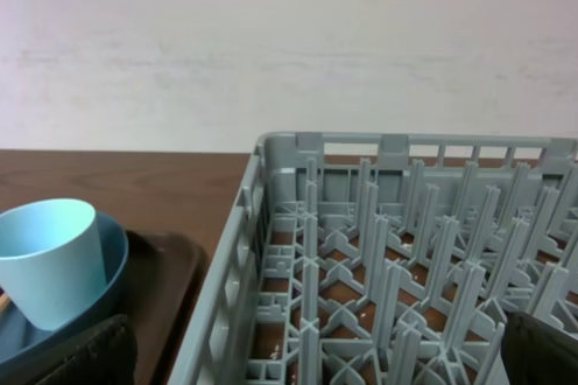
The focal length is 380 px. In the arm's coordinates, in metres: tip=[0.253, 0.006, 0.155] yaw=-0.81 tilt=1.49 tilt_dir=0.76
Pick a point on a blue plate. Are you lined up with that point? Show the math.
Blue plate: pixel (12, 340)
Where the gripper would land, going straight down: below the image
Gap right in the image ≈ -0.230 m
Gap up in the image ≈ 0.134 m
Image right, in the arm's axes = (cos(yaw), sin(yaw)) = (cos(-0.81), sin(-0.81)) = (0.689, -0.724)
Image up, in the arm's axes = (-sin(yaw), cos(yaw)) = (0.724, 0.689)
Move = gap right × image right + gap up × image up = -0.230 × (0.689, -0.724) + 0.134 × (0.724, 0.689) = (-0.061, 0.259) m
New position = tip + move = (0.253, 0.006) + (-0.061, 0.259) = (0.192, 0.265) m
Length of the move = √((-0.061)² + 0.259²) = 0.266 m
Lined up (within 0.02 m)? 0.266 ≥ 0.02, so no
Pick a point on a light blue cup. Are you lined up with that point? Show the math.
Light blue cup: pixel (61, 287)
Where the gripper would land, going straight down: below the image
Gap right in the image ≈ -0.180 m
Gap up in the image ≈ 0.141 m
Image right, in the arm's axes = (cos(yaw), sin(yaw)) = (cos(-0.81), sin(-0.81)) = (0.689, -0.724)
Image up, in the arm's axes = (-sin(yaw), cos(yaw)) = (0.724, 0.689)
Move = gap right × image right + gap up × image up = -0.180 × (0.689, -0.724) + 0.141 × (0.724, 0.689) = (-0.022, 0.227) m
New position = tip + move = (0.253, 0.006) + (-0.022, 0.227) = (0.231, 0.233) m
Length of the move = √((-0.022)² + 0.227²) = 0.228 m
Lined up (within 0.02 m)? 0.228 ≥ 0.02, so no
